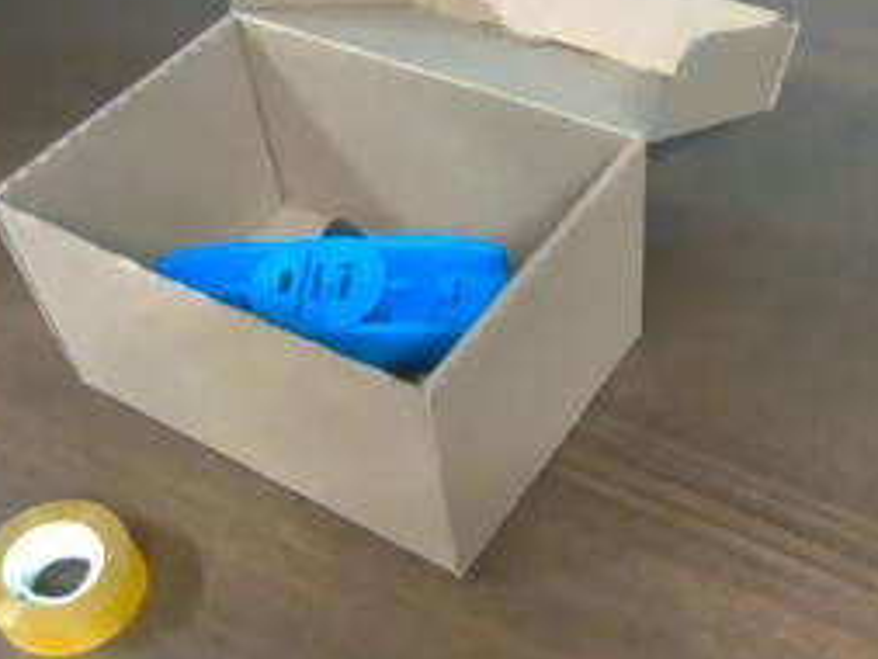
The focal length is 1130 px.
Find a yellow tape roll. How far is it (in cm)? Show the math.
Location: (64, 563)
Edge pixels: (6, 633), (119, 520)
Apparent size = sqrt((119 - 6)^2 + (633 - 520)^2) = 160 px
Real size: about 5.2 cm
Depth = focal length * real size / apparent size = 1130 * 5.2 / 160 = 36.7 cm
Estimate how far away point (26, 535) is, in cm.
40.3
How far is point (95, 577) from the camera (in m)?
0.387
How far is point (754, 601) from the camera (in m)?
0.383
